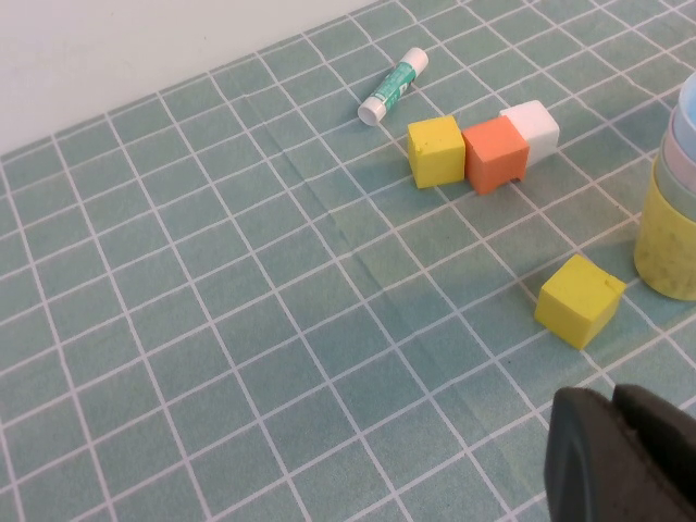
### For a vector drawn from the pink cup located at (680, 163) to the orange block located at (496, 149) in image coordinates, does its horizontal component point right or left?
left

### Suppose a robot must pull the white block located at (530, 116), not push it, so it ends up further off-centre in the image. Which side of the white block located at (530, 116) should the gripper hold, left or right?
right

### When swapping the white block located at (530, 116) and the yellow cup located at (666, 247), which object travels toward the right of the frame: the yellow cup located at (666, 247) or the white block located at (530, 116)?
the white block

